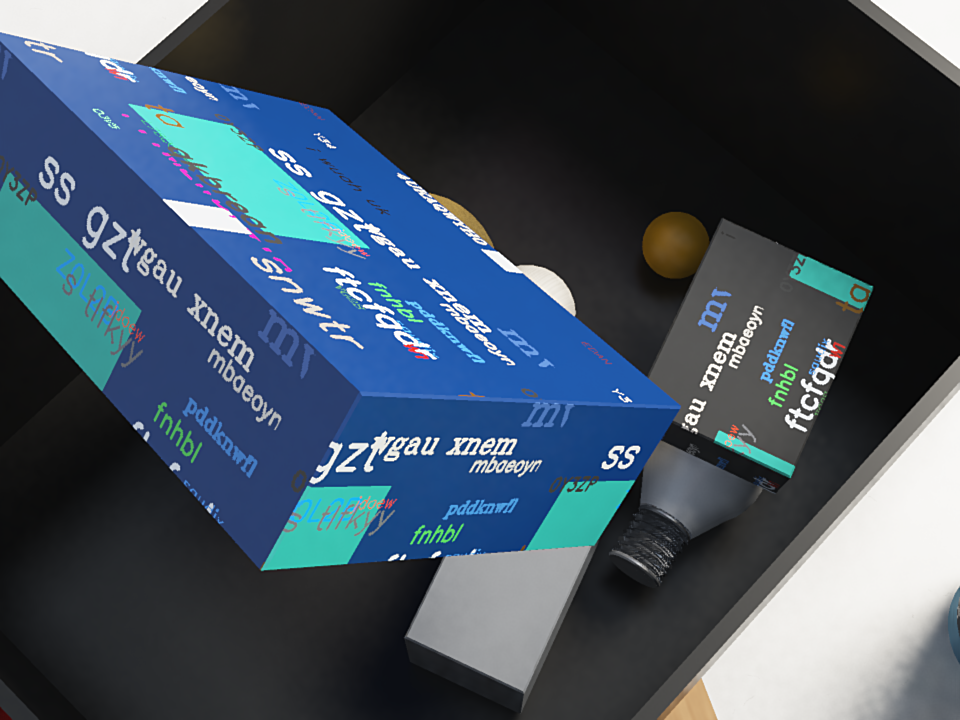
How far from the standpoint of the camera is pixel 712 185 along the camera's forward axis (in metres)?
0.79

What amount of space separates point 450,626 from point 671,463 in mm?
116

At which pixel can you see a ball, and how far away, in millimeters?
(675, 245), 752 millimeters

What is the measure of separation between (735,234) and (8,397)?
0.32m

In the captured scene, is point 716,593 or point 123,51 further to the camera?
point 123,51

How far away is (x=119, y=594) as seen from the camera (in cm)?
72.8

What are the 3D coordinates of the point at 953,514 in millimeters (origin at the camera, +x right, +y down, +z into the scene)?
(209, 68, 744)

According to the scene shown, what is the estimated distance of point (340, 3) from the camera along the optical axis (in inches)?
27.89

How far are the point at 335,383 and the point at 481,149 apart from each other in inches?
14.93

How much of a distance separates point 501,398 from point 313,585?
10.86 inches

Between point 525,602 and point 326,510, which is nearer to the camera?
point 326,510

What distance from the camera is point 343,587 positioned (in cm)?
72.9

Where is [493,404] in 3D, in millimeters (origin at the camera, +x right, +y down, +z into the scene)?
(4, 13, 478)

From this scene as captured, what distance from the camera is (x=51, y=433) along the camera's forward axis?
2.469ft

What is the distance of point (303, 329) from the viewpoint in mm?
450

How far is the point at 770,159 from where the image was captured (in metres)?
0.77

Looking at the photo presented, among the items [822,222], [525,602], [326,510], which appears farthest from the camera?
[822,222]

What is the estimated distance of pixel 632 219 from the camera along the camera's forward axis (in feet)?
2.58
